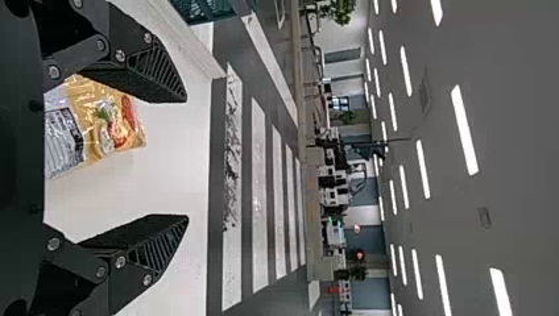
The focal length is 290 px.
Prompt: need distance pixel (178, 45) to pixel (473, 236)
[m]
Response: 4.60 metres

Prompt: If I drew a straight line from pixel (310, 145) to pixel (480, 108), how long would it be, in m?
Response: 3.95 metres

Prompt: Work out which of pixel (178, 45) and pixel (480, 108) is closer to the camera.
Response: pixel (178, 45)

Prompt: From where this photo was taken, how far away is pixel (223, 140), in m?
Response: 2.58 metres

